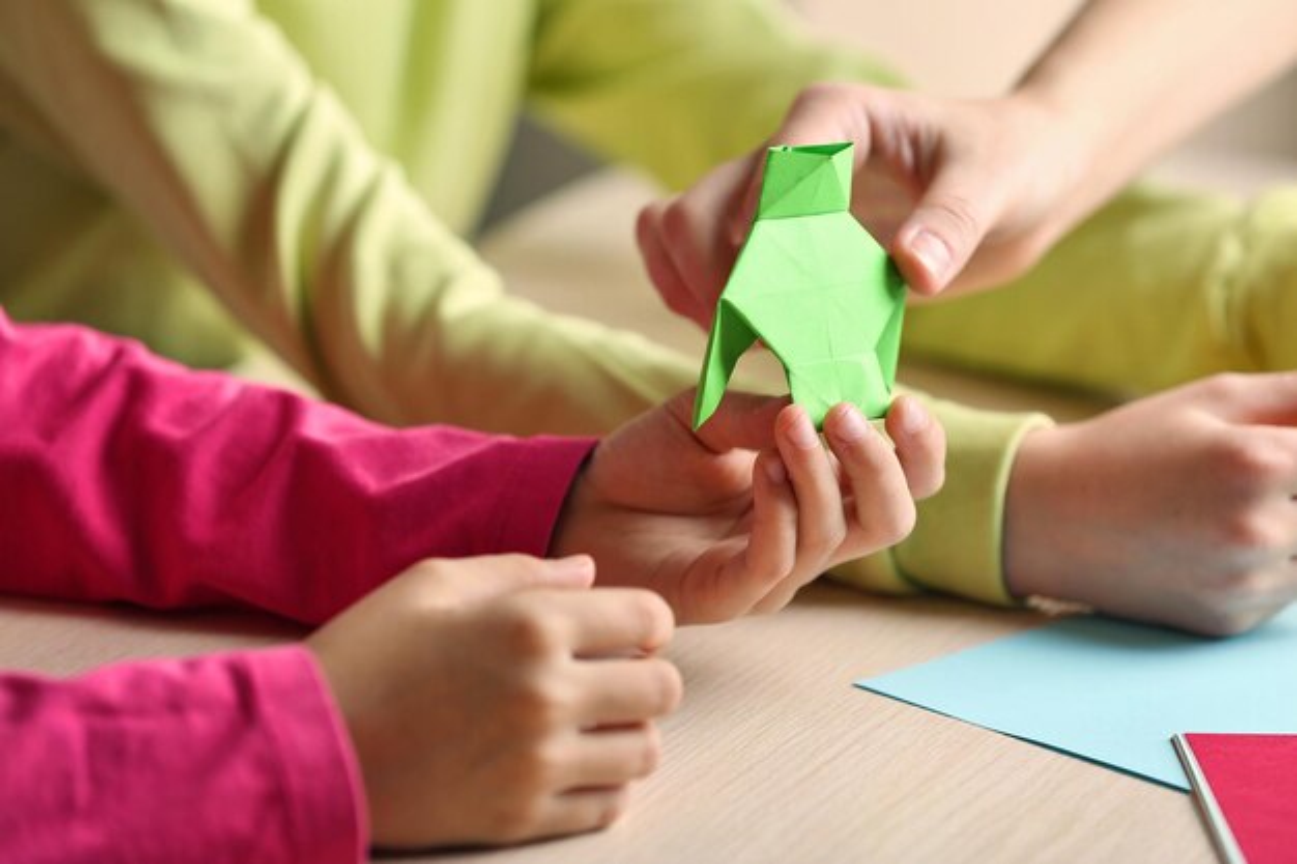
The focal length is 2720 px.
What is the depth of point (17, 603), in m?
0.858
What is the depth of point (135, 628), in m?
0.842
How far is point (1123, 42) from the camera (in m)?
1.030
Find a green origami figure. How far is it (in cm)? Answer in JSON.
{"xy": [811, 293], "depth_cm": 77.1}
